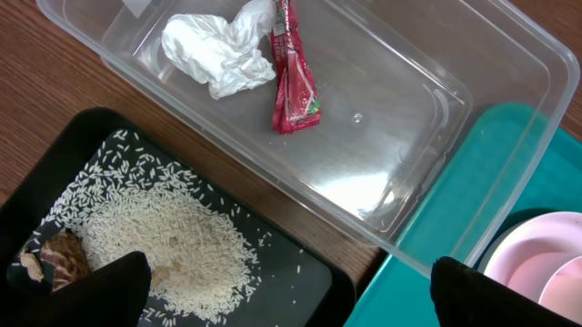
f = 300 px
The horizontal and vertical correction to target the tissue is 6 centimeters left and 5 centimeters up.
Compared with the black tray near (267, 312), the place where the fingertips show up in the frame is higher.
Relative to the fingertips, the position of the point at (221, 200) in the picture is higher.
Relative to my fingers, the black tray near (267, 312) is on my left.
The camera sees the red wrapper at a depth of 26 centimeters.
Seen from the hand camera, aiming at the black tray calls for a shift down.
